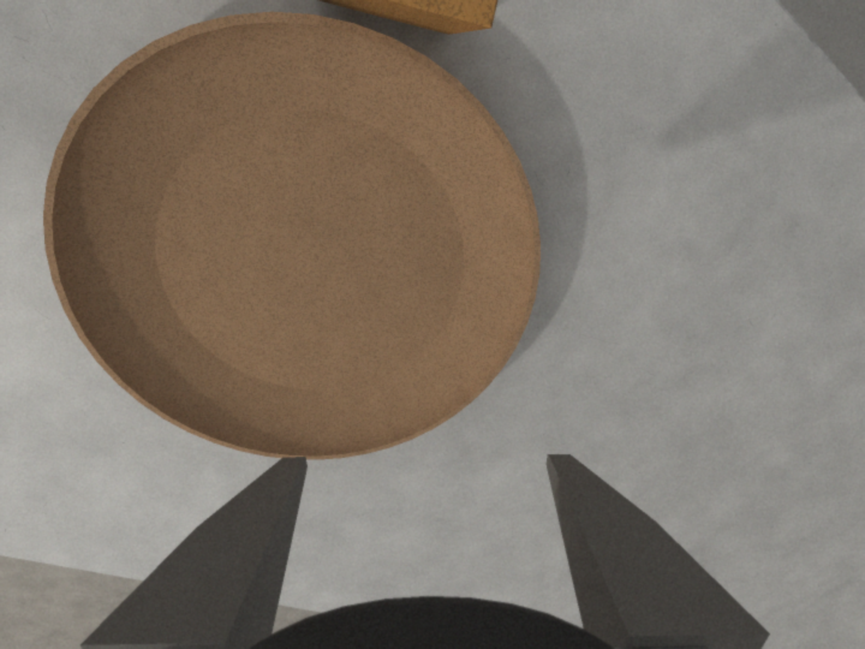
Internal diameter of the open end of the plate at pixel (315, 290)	23.2cm
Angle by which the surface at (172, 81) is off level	35°
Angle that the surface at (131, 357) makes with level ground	41°
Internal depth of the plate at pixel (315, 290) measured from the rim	2.4cm
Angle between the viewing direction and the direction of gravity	31°
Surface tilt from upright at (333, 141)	90°
